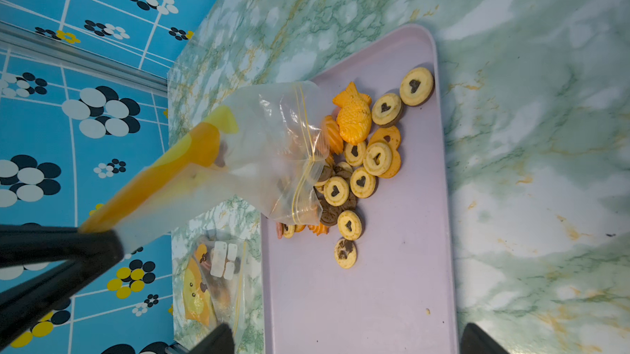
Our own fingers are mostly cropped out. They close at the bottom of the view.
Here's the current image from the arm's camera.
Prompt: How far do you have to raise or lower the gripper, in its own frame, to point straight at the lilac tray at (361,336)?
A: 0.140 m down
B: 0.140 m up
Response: A

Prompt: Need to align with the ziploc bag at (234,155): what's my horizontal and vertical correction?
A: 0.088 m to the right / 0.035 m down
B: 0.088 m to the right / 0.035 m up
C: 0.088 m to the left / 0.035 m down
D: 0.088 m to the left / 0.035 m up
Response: D

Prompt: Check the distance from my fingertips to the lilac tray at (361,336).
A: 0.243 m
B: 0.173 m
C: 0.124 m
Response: B

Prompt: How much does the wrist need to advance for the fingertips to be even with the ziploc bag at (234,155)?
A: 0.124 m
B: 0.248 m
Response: A

